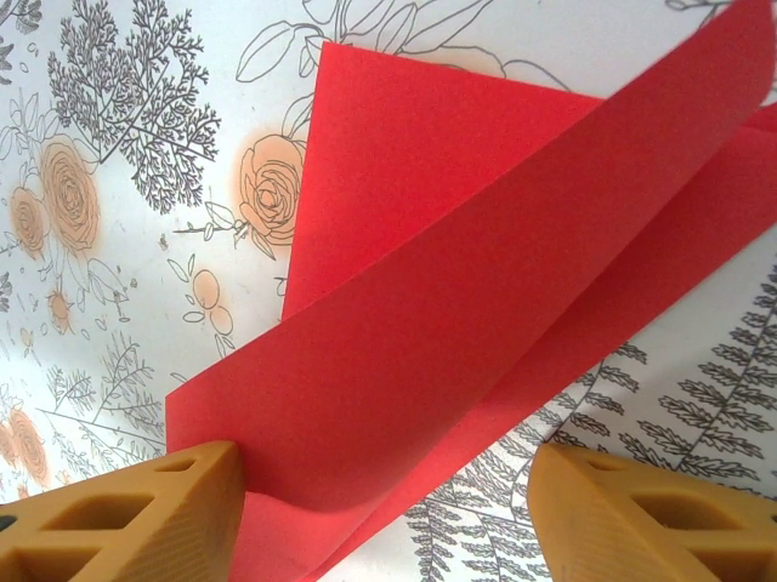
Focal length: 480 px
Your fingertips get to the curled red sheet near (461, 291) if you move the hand 10 mm right, 40 mm up and 5 mm back.
